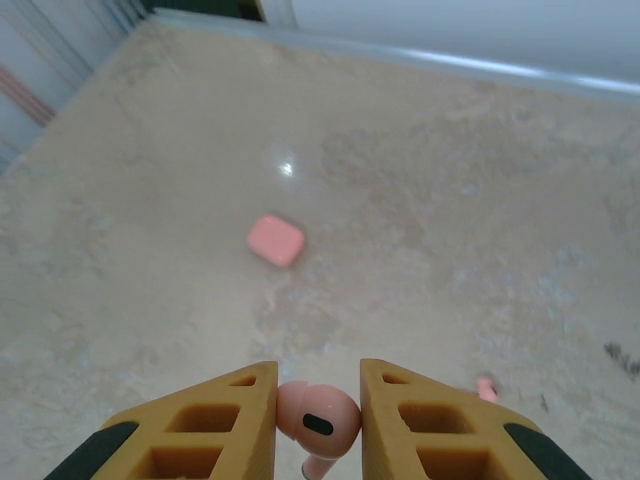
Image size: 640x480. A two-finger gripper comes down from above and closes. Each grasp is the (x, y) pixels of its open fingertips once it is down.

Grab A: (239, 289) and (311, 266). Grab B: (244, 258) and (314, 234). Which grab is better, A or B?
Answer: B

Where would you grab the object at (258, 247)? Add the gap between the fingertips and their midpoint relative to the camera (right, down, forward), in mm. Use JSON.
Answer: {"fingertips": [[260, 269], [294, 220]], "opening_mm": 64, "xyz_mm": [-42, 8, 423]}

